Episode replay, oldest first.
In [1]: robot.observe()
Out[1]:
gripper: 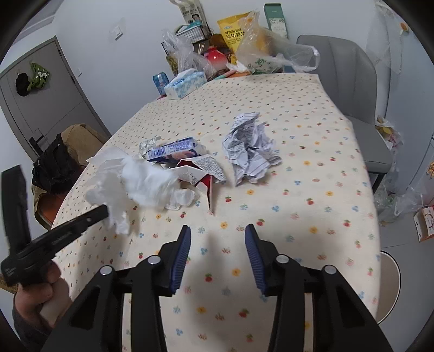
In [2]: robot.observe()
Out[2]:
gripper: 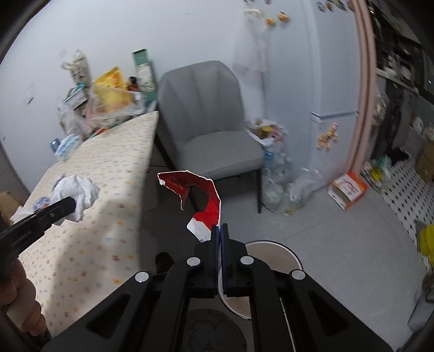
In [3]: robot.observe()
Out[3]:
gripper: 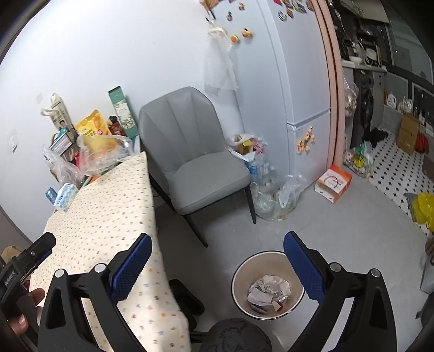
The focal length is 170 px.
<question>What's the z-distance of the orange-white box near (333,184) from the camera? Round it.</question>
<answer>Around 98 centimetres.</answer>
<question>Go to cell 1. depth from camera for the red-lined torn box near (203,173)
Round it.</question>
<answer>Around 18 centimetres.</answer>
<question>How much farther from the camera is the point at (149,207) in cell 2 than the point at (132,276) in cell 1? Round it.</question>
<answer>117 centimetres.</answer>
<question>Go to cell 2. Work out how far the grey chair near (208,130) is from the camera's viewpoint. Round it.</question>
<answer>Around 101 centimetres.</answer>
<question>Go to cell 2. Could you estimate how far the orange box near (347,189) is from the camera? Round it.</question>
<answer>Around 87 centimetres.</answer>
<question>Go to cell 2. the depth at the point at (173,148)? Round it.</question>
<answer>Around 96 centimetres.</answer>
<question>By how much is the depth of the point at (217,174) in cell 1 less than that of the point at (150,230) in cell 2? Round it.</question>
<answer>92 centimetres.</answer>
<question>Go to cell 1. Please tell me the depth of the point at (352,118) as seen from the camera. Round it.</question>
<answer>Around 63 centimetres.</answer>
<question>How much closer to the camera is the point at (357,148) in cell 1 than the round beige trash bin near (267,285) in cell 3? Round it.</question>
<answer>44 centimetres.</answer>
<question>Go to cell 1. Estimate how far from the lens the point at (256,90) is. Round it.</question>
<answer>Around 37 centimetres.</answer>
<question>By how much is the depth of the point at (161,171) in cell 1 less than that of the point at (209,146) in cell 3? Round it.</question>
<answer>87 centimetres.</answer>
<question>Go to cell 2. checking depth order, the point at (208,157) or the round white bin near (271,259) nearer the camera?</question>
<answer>The round white bin near (271,259).</answer>
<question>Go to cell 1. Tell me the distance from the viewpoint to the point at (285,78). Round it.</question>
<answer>Around 40 centimetres.</answer>
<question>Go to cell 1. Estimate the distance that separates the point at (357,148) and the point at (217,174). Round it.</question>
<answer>Around 21 centimetres.</answer>
